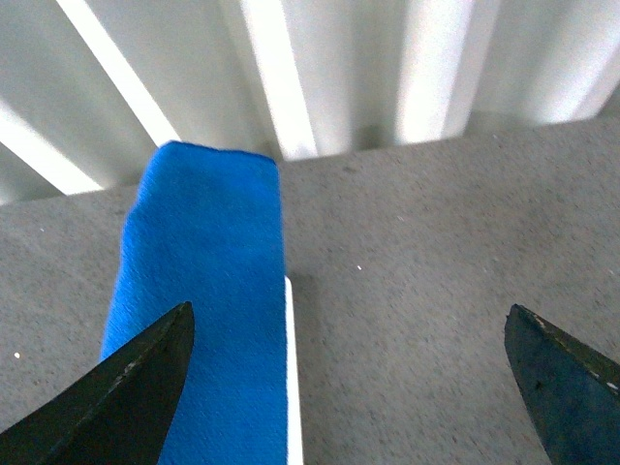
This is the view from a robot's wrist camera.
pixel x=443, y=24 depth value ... 333 mm
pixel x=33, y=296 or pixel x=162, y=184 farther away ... pixel x=33, y=296
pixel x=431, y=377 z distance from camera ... 323 mm
